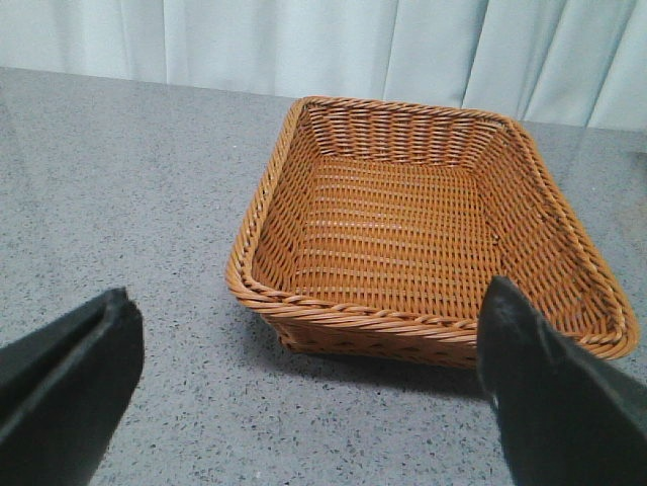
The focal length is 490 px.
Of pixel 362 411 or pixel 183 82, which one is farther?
pixel 183 82

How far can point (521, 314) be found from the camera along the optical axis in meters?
0.09

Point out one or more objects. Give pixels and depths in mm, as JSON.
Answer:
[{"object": "brown wicker basket", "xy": [404, 233], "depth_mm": 435}]

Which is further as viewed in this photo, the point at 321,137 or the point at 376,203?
the point at 321,137

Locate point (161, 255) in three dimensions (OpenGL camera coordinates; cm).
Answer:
(-13.2, -2.8, -40.1)

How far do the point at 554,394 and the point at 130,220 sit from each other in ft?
1.36

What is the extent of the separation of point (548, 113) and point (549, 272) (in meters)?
0.44

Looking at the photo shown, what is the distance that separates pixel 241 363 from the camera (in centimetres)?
31.8

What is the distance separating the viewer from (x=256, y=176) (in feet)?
1.71

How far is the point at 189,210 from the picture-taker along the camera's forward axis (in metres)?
0.46

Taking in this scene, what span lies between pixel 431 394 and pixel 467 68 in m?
0.51

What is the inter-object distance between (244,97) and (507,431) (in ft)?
2.20

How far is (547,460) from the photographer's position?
0.08 meters

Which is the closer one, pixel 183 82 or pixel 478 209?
pixel 478 209

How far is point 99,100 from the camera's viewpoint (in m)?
0.66

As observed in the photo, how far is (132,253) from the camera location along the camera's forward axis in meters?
0.40

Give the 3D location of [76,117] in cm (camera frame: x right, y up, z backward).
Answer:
(-30.0, 12.4, -60.4)

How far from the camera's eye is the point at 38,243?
0.40 metres
